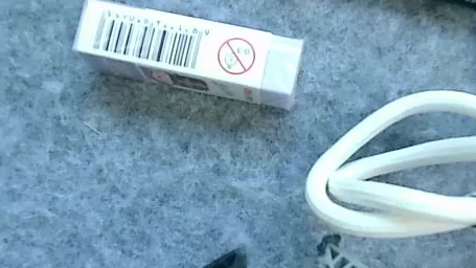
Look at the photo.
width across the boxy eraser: 0.8 inches.
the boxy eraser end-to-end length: 2.3 inches.
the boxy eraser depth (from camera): 4.8 inches.
